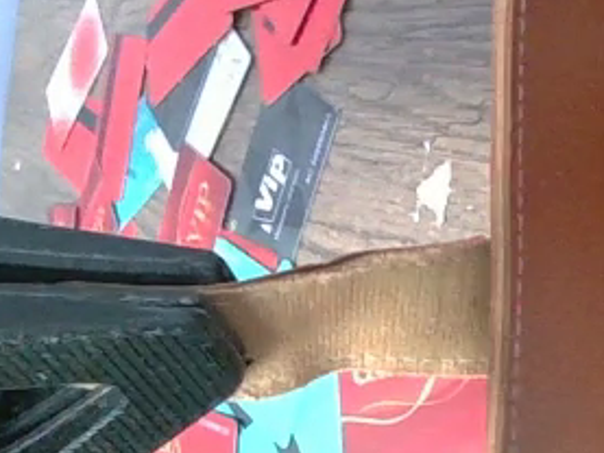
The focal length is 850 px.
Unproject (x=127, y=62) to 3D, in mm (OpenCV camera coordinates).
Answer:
(-90, -87, 470)

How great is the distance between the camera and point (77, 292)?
4.49 inches

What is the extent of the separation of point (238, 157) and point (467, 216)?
0.466ft

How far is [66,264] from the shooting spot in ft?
0.39

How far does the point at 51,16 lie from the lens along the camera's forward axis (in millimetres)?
596

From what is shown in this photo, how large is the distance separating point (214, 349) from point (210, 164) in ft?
0.90

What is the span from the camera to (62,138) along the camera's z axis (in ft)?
1.81

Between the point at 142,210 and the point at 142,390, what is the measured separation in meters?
0.33

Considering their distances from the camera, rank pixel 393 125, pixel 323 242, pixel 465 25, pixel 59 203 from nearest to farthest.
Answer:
pixel 465 25 < pixel 393 125 < pixel 323 242 < pixel 59 203

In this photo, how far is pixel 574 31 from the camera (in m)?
0.12

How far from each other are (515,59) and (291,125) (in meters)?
0.22

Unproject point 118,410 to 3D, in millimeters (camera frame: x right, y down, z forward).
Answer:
(-23, 24, 116)

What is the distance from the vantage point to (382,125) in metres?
0.28

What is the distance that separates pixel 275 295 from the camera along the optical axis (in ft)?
0.38

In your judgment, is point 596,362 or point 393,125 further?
point 393,125

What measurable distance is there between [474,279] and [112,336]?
0.156ft

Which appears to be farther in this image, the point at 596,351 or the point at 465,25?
the point at 465,25

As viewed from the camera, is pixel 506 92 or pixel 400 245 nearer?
pixel 506 92

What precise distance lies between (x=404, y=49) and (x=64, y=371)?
189 mm

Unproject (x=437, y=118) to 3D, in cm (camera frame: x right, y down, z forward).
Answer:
(4.1, -3.3, 25.6)

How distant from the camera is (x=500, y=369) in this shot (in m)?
0.11

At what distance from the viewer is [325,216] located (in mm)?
304

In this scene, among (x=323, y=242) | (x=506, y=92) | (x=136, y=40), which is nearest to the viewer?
(x=506, y=92)
